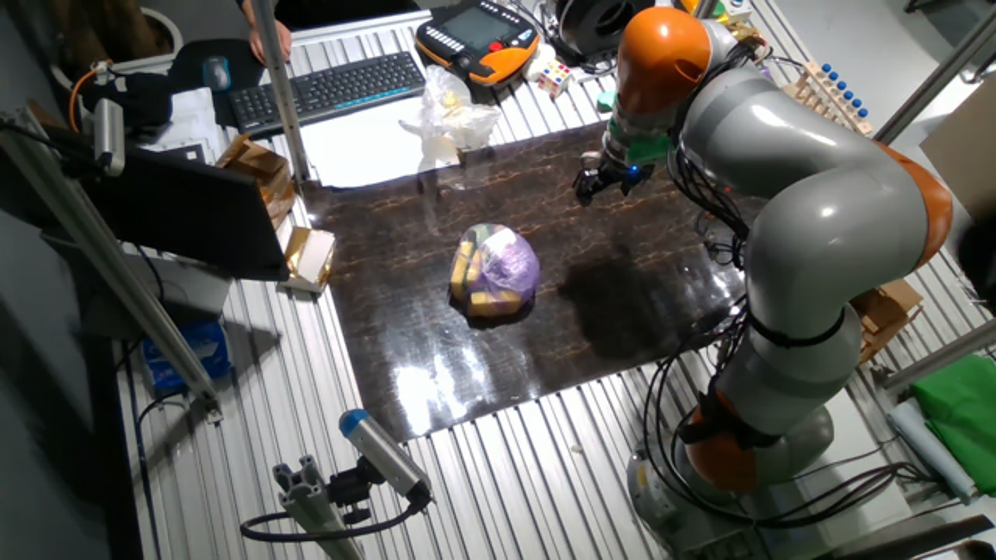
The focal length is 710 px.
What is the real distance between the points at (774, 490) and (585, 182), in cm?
58.1
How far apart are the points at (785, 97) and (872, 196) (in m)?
0.189
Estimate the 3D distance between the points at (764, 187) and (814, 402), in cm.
27.3
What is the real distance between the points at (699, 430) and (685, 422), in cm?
3.6
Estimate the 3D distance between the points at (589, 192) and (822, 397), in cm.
56.3
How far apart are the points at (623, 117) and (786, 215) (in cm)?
42.7
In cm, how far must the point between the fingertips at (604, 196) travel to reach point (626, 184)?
4.7
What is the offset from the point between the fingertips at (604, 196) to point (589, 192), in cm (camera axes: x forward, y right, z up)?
-6.3, -3.8, 0.1
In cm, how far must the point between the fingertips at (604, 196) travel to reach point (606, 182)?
8.6
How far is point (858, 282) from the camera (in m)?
0.723
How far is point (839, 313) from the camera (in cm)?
77.4
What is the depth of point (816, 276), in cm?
71.4
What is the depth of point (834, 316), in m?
0.770
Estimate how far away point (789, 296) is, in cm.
74.0
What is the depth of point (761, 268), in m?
0.751
